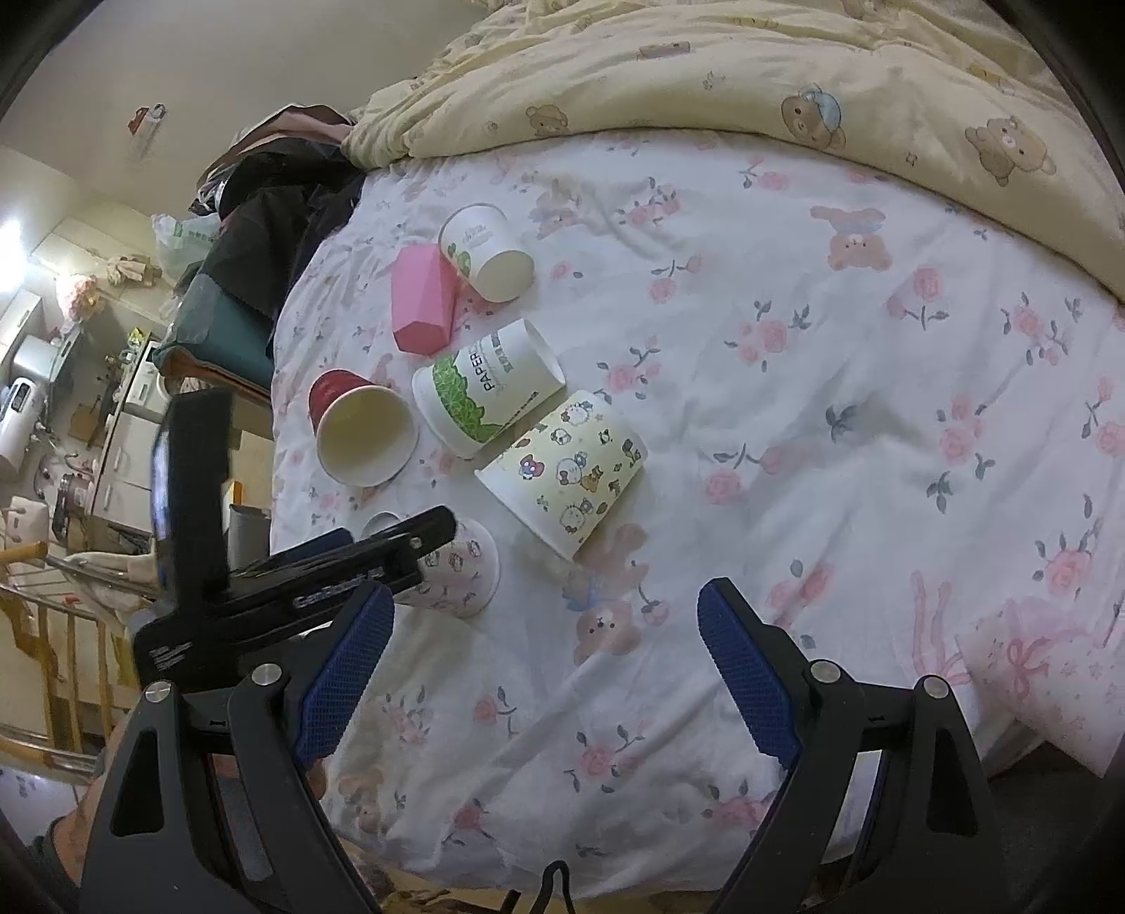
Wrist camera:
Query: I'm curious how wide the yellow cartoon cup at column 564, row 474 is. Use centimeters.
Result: approx. 7.1 cm
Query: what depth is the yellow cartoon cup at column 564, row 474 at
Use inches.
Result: approx. 8.0 in
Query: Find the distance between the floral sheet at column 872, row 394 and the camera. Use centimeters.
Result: approx. 17.1 cm
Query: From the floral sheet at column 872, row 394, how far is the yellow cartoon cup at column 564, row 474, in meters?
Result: approx. 0.165 m
